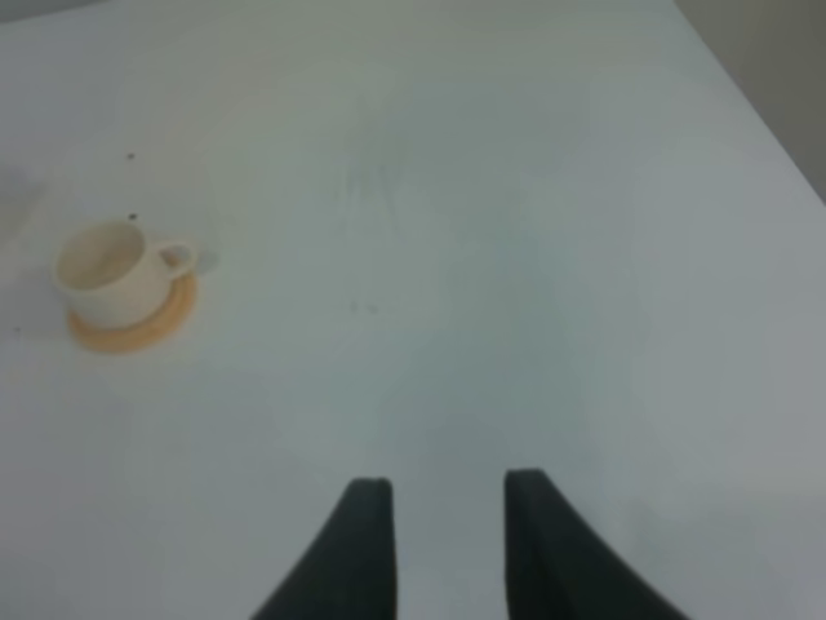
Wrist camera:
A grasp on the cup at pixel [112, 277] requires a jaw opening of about 63 millimeters.
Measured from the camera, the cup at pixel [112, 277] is 474 millimeters away.
